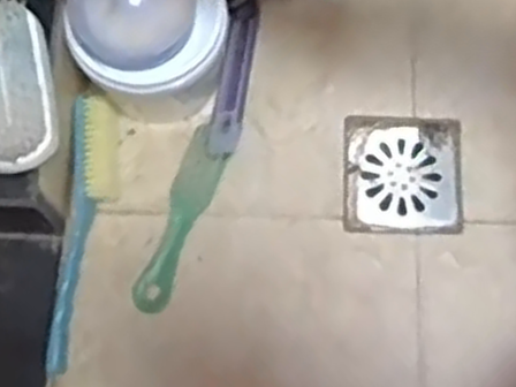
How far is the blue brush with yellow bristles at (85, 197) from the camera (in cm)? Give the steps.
Edges: (97, 94), (65, 371)
True span ≈ 23.0 cm
Span in the image = √((97 - 65)² + (371 - 94)²) = 279 px
Focal length ≈ 920 px
Distance from the camera = focal length × true span / span in the image = 920 × 23.0 / 279 = 75.8 cm
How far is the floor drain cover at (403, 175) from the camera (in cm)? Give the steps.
Edges: (344, 174), (460, 174)
True span ≈ 10.2 cm
Span in the image = 460 - 344 = 116 px
Distance from the camera = focal length × true span / span in the image = 920 × 10.2 / 116 = 80.9 cm
